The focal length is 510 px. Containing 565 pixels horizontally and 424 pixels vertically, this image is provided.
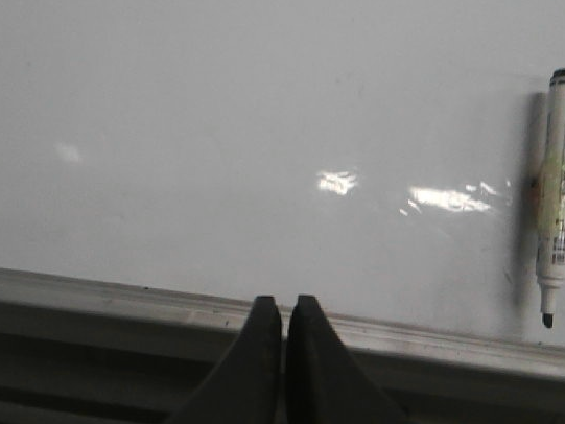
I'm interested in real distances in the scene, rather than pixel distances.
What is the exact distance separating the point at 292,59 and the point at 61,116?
13.8 centimetres

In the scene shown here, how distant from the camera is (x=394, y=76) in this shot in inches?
11.40

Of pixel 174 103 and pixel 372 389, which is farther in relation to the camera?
pixel 174 103

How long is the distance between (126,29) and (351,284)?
195 mm

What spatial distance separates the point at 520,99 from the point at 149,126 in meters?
0.21

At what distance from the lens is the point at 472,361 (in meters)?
0.29

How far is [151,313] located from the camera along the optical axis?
0.30 meters

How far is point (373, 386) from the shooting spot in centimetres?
7.9

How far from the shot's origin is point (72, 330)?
319 mm

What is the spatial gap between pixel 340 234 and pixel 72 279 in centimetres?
15.7

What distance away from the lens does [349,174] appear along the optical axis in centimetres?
29.3

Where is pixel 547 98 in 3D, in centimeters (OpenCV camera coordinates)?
(14.9, -6.4, 28.7)

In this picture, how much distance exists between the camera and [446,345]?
0.29 metres

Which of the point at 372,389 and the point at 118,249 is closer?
the point at 372,389

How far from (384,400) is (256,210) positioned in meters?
0.22

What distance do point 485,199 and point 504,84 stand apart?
0.07m

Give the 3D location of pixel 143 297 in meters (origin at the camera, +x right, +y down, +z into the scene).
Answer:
(-0.080, 0.049, 0.301)

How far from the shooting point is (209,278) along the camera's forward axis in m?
0.30

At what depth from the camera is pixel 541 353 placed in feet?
0.96

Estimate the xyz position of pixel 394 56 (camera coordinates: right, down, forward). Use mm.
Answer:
(64, -88, 289)
